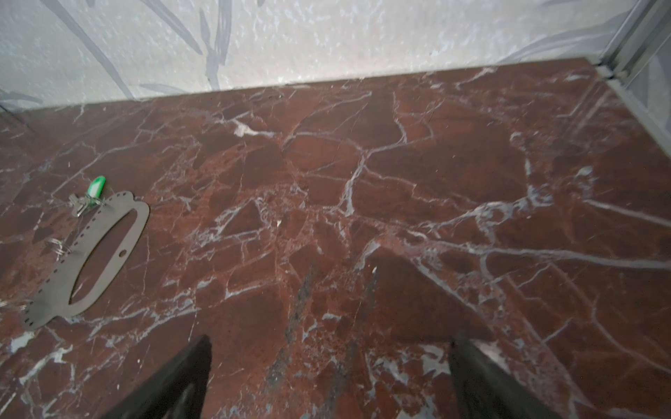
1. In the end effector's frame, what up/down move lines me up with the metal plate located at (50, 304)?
Down 9.3 cm
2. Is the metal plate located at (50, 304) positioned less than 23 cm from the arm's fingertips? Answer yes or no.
No
